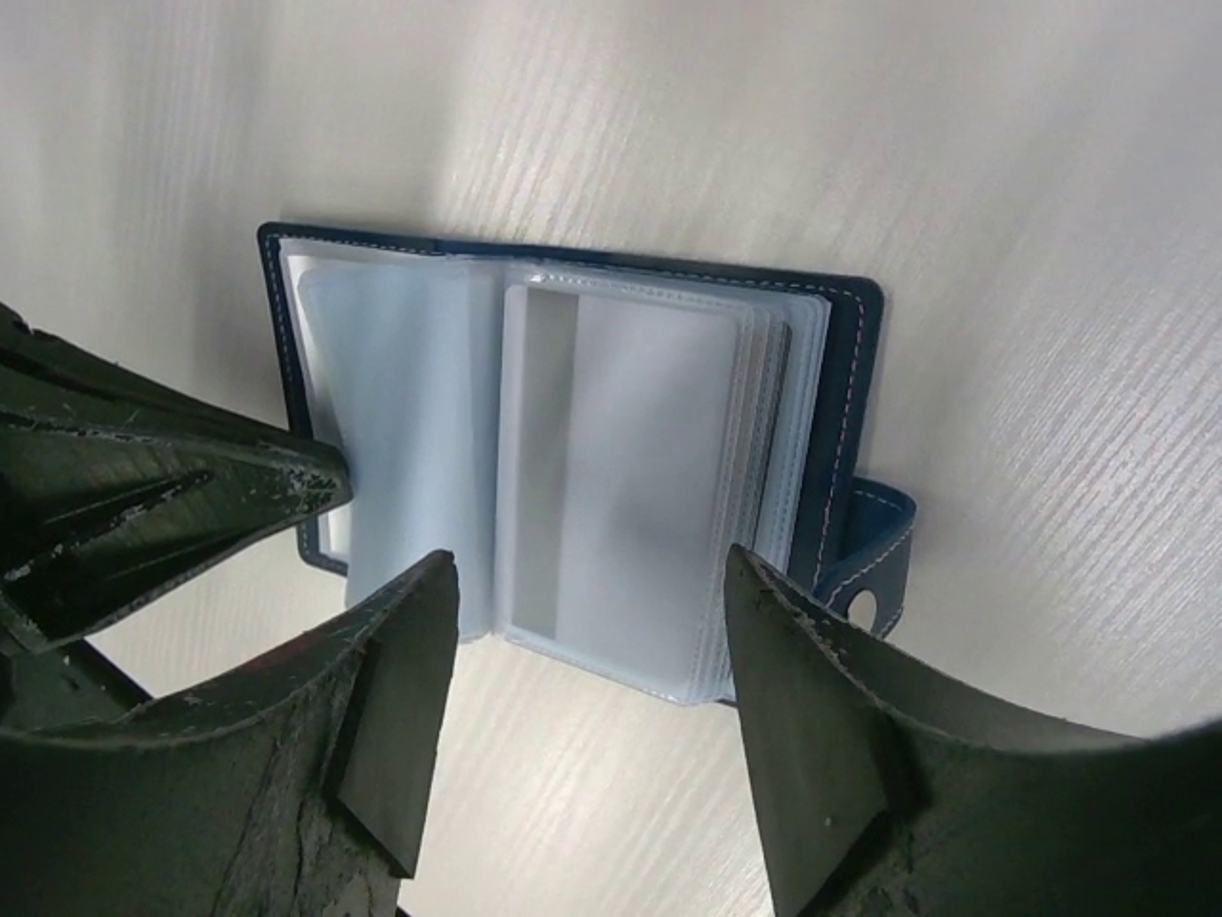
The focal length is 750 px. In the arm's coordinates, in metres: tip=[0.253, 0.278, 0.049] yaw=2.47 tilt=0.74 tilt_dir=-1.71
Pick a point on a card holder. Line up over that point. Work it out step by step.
Card holder: at (583, 421)
Spot straight below the gripper: (642, 526)
Offset right in the image ≈ -0.015 m
Offset up in the image ≈ 0.024 m
Image right, in the arm's axes = (cos(yaw), sin(yaw)) = (cos(2.47), sin(2.47)) = (-0.783, 0.622)
Image up, in the arm's axes = (-sin(yaw), cos(yaw)) = (-0.622, -0.783)
Move = offset right · image right + offset up · image up = -0.015 · (-0.783, 0.622) + 0.024 · (-0.622, -0.783) = (-0.003, -0.028) m
Target = tip + move = (0.253, 0.278) + (-0.003, -0.028) = (0.250, 0.250) m
Distance to move = √((-0.003)² + (-0.028)²) = 0.028 m
Lined up before moving (within 0.02 m)? 0.028 ≥ 0.02, so no
